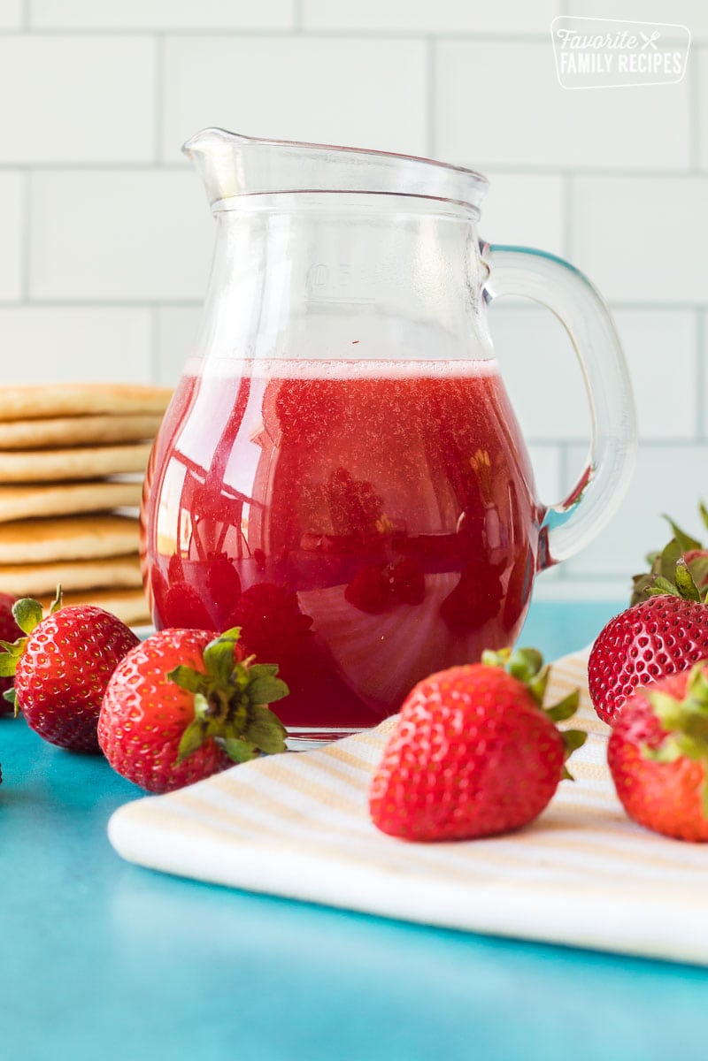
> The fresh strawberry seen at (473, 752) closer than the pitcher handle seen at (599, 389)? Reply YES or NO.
YES.
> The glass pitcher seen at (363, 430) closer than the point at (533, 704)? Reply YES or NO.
NO.
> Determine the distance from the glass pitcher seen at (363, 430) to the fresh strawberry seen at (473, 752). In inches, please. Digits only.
4.6
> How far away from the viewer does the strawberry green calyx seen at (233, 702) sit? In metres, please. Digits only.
0.465
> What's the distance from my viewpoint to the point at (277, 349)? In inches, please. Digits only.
19.9
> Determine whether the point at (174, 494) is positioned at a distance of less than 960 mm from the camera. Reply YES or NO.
YES.
